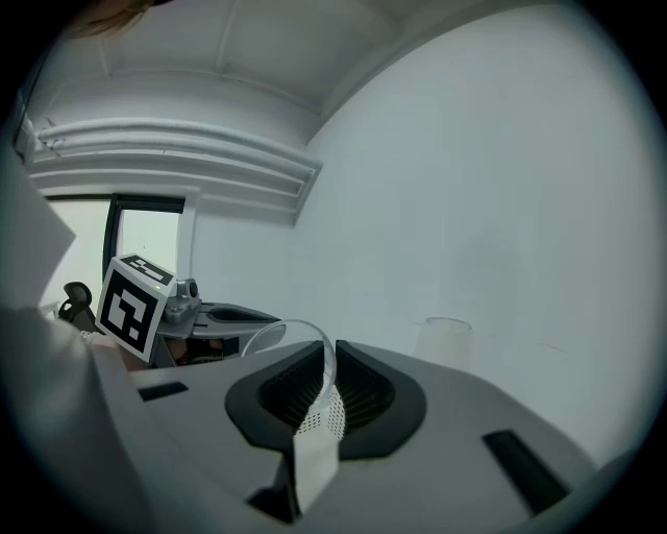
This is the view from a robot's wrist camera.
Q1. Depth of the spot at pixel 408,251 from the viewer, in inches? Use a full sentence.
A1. The range from the camera to the spot at pixel 408,251 is 22.4 inches.

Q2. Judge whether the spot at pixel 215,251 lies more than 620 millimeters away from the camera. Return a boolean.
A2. True

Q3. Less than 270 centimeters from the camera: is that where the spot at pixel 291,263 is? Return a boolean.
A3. True

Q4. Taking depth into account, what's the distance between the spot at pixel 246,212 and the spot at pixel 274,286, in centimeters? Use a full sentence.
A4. A straight line from the spot at pixel 246,212 to the spot at pixel 274,286 would be 74.8 centimeters long.

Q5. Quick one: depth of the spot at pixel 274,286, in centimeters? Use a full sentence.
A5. Looking through the camera, the spot at pixel 274,286 is about 145.8 centimeters away.

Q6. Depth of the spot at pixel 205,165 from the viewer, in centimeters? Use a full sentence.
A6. The spot at pixel 205,165 sits 99.5 centimeters from the camera.

